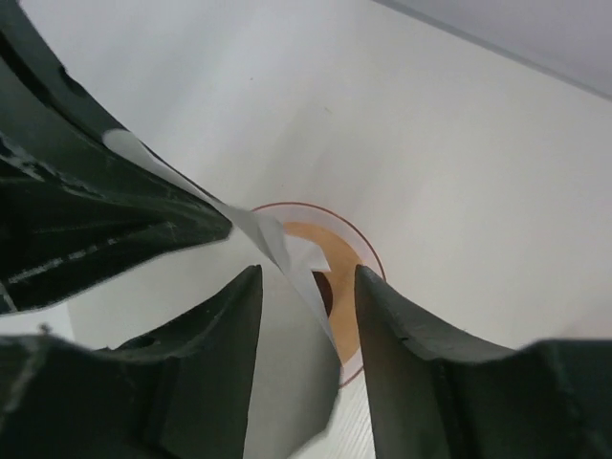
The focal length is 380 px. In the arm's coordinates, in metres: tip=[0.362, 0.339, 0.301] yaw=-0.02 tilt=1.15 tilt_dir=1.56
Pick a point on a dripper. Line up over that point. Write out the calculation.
Dripper: pixel (335, 244)
Going straight down, the gripper lands at: (315, 313)
Gap right in the image ≈ 0.017 m
Gap up in the image ≈ 0.045 m
Image right, in the arm's axes = (cos(yaw), sin(yaw)) = (cos(-0.02), sin(-0.02)) = (1.000, -0.020)
Image up, in the arm's axes = (-sin(yaw), cos(yaw)) = (0.020, 1.000)
Move = gap right × image right + gap up × image up = 0.017 × (1.000, -0.020) + 0.045 × (0.020, 1.000) = (0.018, 0.045) m
Target = tip + move = (0.362, 0.339) + (0.018, 0.045) = (0.380, 0.384) m
Distance to move = √(0.018² + 0.045²) = 0.048 m
Lined up before the move (within 0.02 m)? 0.048 ≥ 0.02, so no
